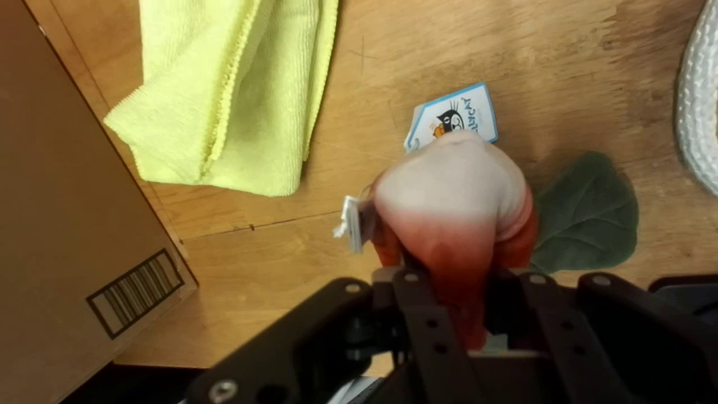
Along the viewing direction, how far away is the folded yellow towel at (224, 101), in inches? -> 8 inches
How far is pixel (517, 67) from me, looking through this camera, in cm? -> 21 centimetres
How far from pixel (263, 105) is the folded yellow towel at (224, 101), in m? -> 0.04 metres
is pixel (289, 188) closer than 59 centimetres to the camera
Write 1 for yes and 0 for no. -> 1
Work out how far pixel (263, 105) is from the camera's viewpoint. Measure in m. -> 0.24 metres
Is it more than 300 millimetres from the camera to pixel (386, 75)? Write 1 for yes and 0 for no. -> 0
